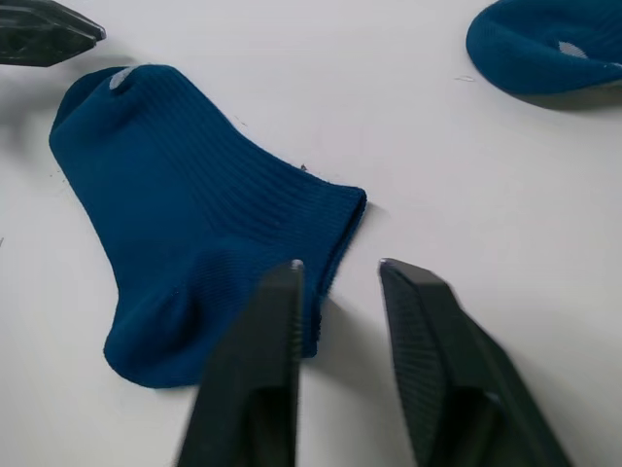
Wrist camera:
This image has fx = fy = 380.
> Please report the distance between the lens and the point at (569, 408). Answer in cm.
9.5 cm
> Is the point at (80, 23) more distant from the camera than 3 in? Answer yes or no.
yes
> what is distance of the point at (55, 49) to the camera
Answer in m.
0.201 m
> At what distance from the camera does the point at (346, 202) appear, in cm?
13.8 cm
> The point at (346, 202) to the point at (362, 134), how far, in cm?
3.6 cm
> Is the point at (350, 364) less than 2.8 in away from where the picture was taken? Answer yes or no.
no
